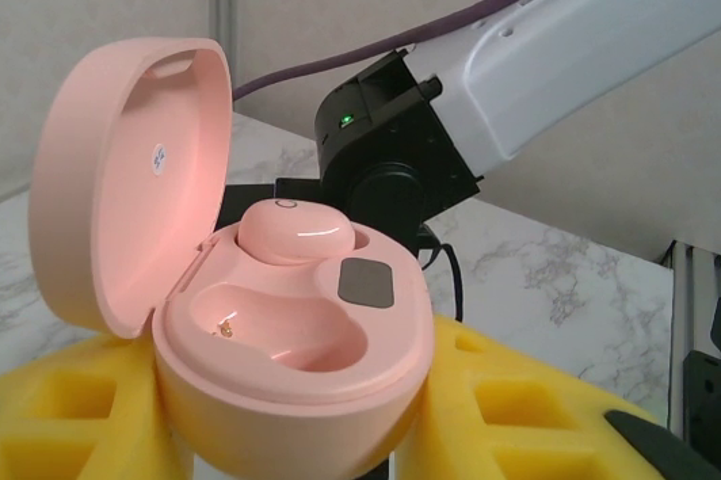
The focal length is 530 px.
### Suppose the lid got nudged directly away from the earbud at (283, 233). Would it move to the right or left in the image? Return JSON.
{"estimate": "left"}

### To carry the lid over to the earbud at (283, 233), should the arm head toward the left side of the frame? Return JSON.
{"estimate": "no"}

